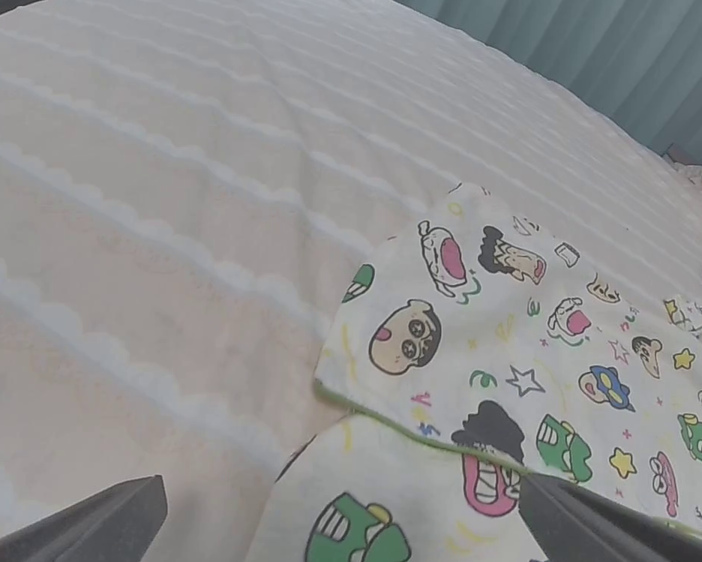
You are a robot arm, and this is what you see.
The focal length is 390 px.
From the camera's viewpoint, the farther of the spot at x=418, y=95 and the spot at x=230, y=103 is the spot at x=418, y=95.
The estimated depth of the spot at x=113, y=210 from the camera is 22 cm.
The range from the camera to the spot at x=390, y=289 is 24 cm.
The z-distance from the camera to the spot at x=433, y=499 is 17 cm.
The nearer to the camera, of the spot at x=658, y=162 and the spot at x=107, y=73, is the spot at x=107, y=73.
